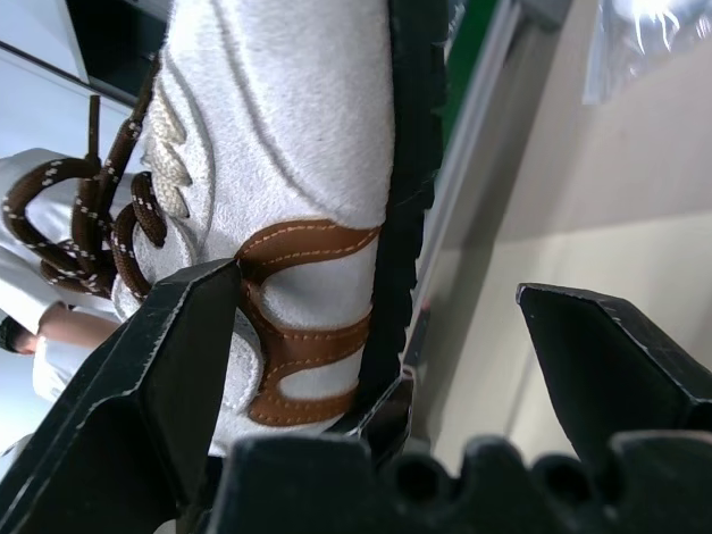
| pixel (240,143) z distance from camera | 0.10 m |
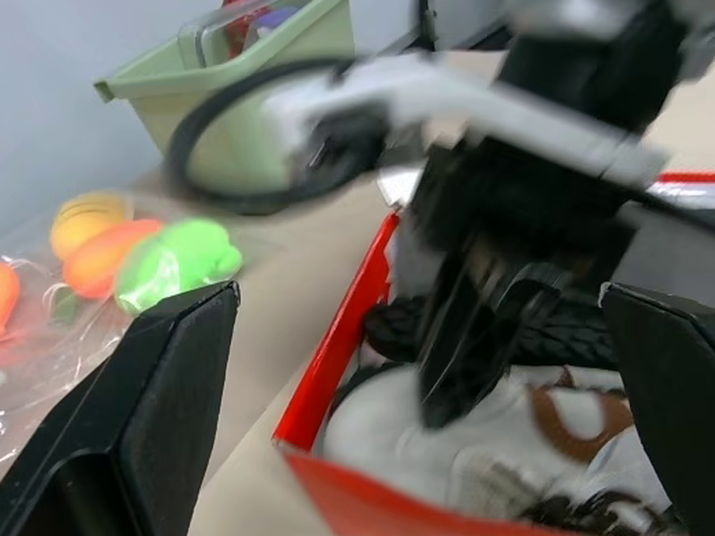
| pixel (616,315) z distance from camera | 0.10 m |
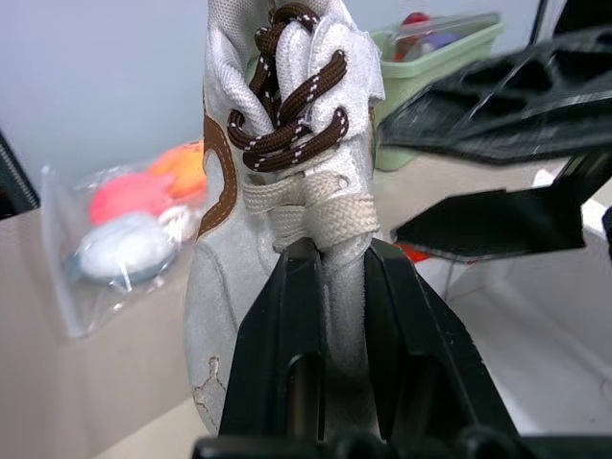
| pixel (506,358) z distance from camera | 0.27 m |
